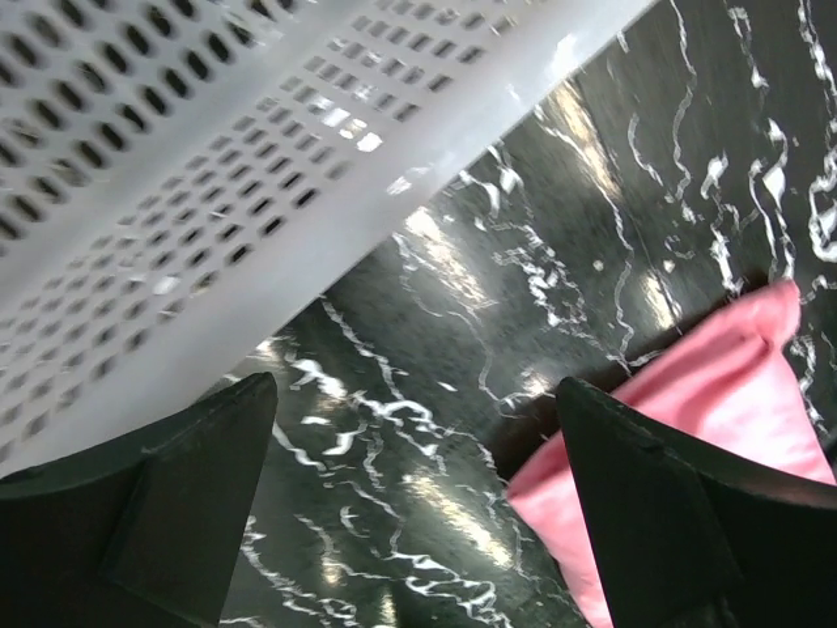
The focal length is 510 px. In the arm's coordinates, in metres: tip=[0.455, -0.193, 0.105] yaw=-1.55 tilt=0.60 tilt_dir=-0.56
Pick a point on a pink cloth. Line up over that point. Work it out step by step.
Pink cloth: at (725, 386)
Spot straight below the gripper: (345, 292)
Error right in the image ≈ 0.215 m
Error up in the image ≈ -0.070 m
Image right, in the arm's axes = (cos(yaw), sin(yaw)) = (cos(-1.55), sin(-1.55)) = (0.021, -1.000)
Image up, in the arm's axes = (-sin(yaw), cos(yaw)) = (1.000, 0.021)
Move = error right · image right + error up · image up = 0.215 · (0.021, -1.000) + (-0.070) · (1.000, 0.021) = (-0.065, -0.216) m
New position = tip + move = (0.455, -0.193) + (-0.065, -0.216) = (0.390, -0.409) m
Length of the move = √((-0.065)² + (-0.216)²) = 0.226 m
Lined up to begin with (within 0.02 m)? 0.226 ≥ 0.02, so no
